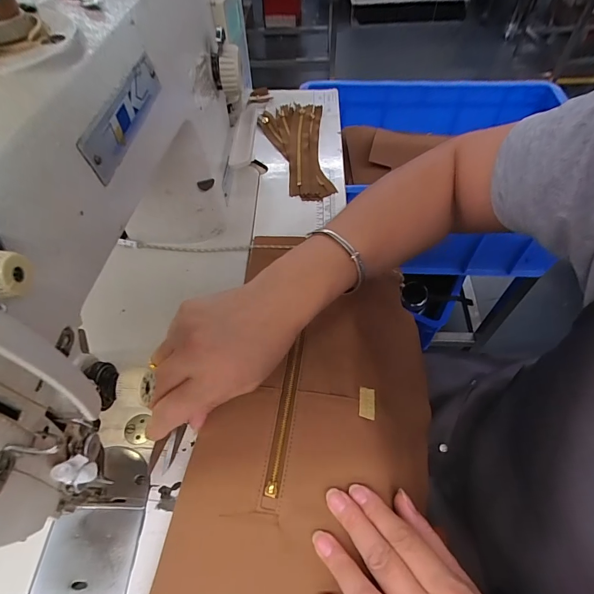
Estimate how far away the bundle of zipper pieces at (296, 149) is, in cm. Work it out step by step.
Edges: (289, 103), (306, 201)
Real size ≈ 14.0 cm
Size in pixels = sqrt((306 - 289)^2 + (201 - 103)^2) = 99 px
Focal length ≈ 360 px
Depth = focal length * real size / size in pixels = 360 * 14.0 / 99 = 50.9 cm
